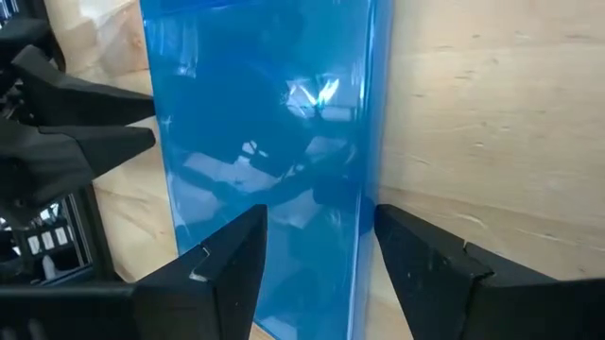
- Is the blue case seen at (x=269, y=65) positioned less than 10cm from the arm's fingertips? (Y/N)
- Y
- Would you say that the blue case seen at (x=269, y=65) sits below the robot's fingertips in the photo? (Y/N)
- N
